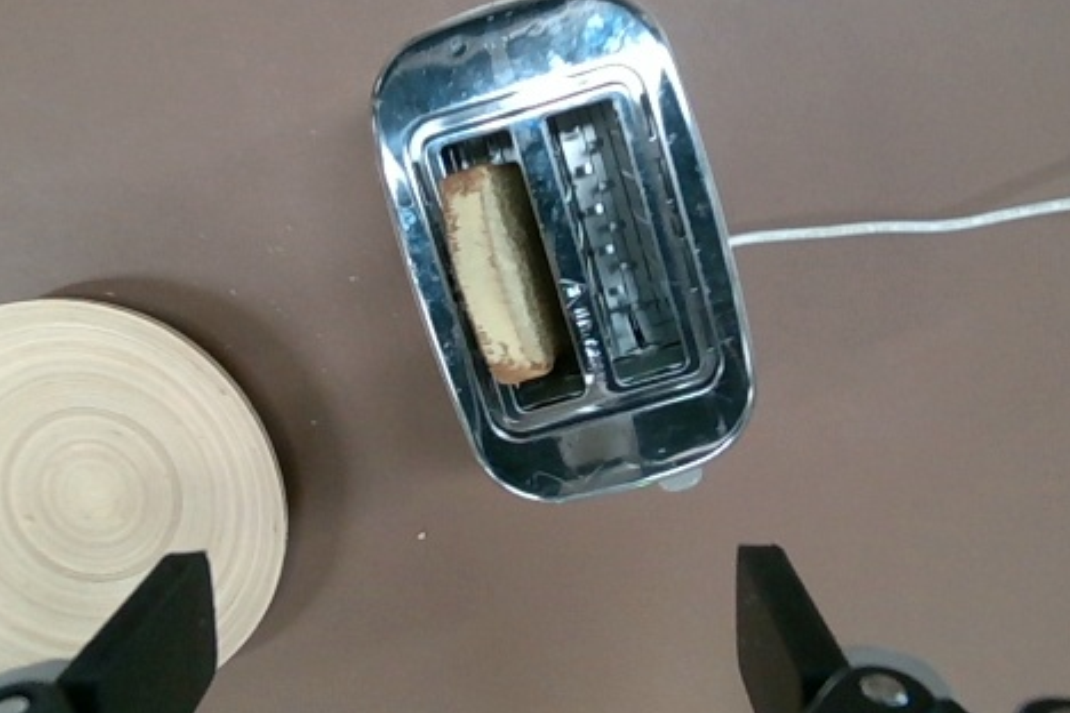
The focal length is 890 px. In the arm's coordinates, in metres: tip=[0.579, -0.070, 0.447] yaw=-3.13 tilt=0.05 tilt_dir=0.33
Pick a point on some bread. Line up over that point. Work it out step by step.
Bread: pixel (497, 273)
Where the gripper would land: (533, 290)
Error right in the picture ≈ -0.015 m
Error up in the picture ≈ 0.015 m
Picture right, in the arm's axes = (cos(yaw), sin(yaw)) = (cos(-3.13), sin(-3.13)) = (-1.000, -0.012)
Picture up, in the arm's axes = (-sin(yaw), cos(yaw)) = (0.012, -1.000)
Move = error right × picture right + error up × picture up = -0.015 × (-1.000, -0.012) + 0.015 × (0.012, -1.000) = (0.015, -0.015) m
Goal = tip + move = (0.579, -0.070) + (0.015, -0.015) = (0.594, -0.085) m
Distance to move = √(0.015² + (-0.015)²) = 0.021 m
Lined up before moving (within 0.02 m)? 0.021 ≥ 0.02, so no
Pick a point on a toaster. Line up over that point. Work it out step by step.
Toaster: pixel (696, 295)
Where the gripper would land: (533, 290)
Error right in the picture ≈ 0.080 m
Error up in the picture ≈ -0.005 m
Picture right, in the arm's axes = (cos(yaw), sin(yaw)) = (cos(-3.13), sin(-3.13)) = (-1.000, -0.012)
Picture up, in the arm's axes = (-sin(yaw), cos(yaw)) = (0.012, -1.000)
Move = error right × picture right + error up × picture up = 0.080 × (-1.000, -0.012) + (-0.005) × (0.012, -1.000) = (-0.080, 0.004) m
Goal = tip + move = (0.579, -0.070) + (-0.080, 0.004) = (0.499, -0.066) m
Distance to move = √((-0.080)² + 0.004²) = 0.080 m
Lined up before moving (within 0.02 m)? 0.080 ≥ 0.02, so no
